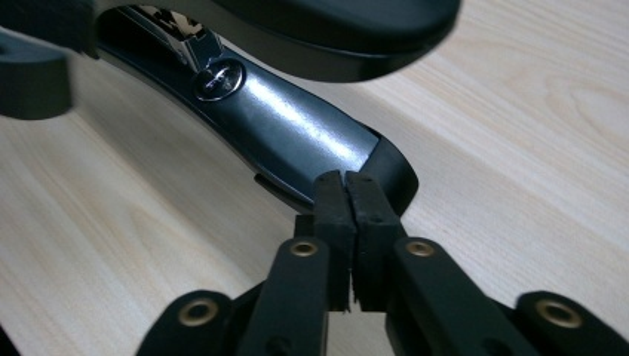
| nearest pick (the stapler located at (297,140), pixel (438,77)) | the stapler located at (297,140) |
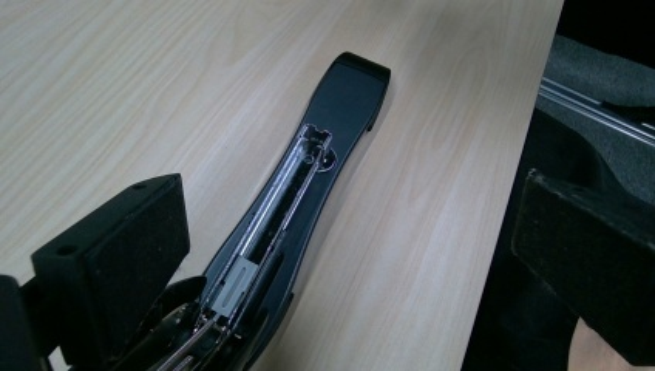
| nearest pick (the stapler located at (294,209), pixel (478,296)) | the stapler located at (294,209) |
